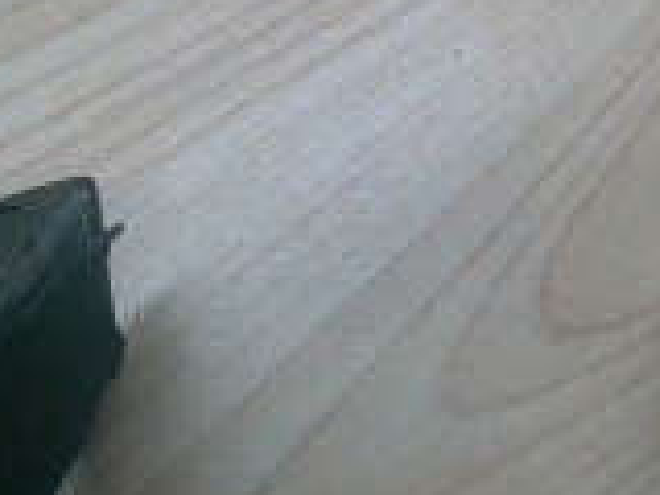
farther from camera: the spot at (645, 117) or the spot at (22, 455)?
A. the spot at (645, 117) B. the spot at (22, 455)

A.

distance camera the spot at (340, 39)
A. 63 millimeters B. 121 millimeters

B.

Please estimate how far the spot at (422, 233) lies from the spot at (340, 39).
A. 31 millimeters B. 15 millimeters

A.

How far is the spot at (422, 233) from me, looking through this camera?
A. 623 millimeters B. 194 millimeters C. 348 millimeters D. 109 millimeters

D.

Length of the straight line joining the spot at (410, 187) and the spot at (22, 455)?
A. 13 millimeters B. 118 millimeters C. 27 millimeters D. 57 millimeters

D.

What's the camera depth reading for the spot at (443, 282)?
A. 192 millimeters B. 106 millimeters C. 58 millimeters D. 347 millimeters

B.

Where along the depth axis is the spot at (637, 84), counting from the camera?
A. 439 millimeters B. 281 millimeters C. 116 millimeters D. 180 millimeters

C.

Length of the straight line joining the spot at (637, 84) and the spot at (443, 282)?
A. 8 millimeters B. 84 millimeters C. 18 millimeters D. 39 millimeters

D.

